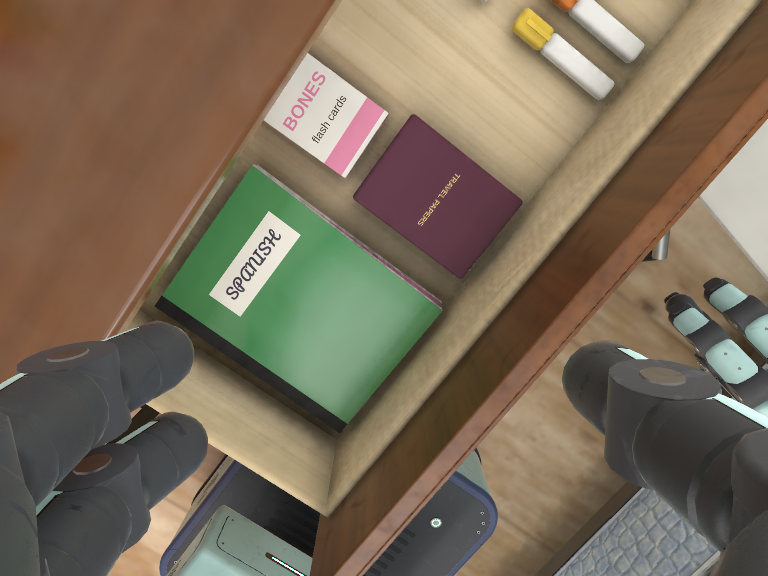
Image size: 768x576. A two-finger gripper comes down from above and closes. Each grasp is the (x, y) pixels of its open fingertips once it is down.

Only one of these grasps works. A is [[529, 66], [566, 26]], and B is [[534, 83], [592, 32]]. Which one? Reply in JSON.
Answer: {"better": "A", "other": "blocked"}

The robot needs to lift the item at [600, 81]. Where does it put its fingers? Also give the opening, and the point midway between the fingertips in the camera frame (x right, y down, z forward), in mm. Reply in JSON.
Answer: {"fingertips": [[547, 76], [575, 38]], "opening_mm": 42, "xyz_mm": [174, -226, 476]}

